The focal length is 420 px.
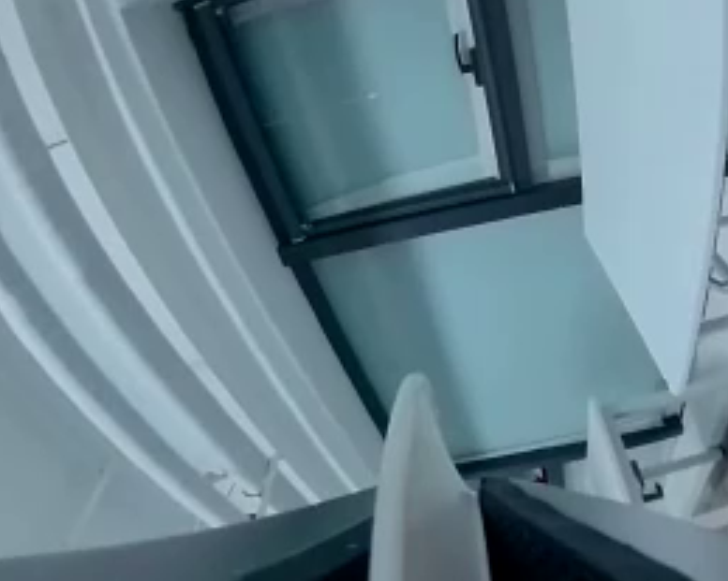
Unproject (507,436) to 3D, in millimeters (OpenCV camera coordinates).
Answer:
(781, 838, 2233)

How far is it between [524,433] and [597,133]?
1874 mm

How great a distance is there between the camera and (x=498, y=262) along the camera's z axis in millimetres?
1575

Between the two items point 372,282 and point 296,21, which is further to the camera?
point 372,282

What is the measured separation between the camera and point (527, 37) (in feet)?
3.601

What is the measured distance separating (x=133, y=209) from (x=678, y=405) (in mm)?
2684

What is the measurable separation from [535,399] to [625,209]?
1.543 meters

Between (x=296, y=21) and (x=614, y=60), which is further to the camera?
(x=296, y=21)

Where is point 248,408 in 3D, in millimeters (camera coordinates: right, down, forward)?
(-437, 436, 1592)

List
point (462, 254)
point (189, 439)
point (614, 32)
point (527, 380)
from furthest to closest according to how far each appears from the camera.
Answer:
point (527, 380) > point (462, 254) > point (189, 439) > point (614, 32)

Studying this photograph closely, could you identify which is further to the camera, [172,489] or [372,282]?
[372,282]

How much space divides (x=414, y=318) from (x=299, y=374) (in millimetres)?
530

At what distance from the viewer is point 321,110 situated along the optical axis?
52.38 inches

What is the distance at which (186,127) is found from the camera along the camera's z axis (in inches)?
46.15

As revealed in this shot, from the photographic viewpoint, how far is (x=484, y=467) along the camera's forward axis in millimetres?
2311

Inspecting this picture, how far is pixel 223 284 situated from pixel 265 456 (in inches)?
26.36

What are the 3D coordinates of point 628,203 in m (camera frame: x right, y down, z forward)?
(0.495, -0.168, 0.693)

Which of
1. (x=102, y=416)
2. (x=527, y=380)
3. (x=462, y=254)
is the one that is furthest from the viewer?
(x=527, y=380)

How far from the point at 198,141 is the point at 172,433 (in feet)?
2.929

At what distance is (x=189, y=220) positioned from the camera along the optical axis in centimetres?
126.3

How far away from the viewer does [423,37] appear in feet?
3.784

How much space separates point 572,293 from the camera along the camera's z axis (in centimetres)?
161.0

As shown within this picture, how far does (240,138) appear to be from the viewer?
4.483 feet
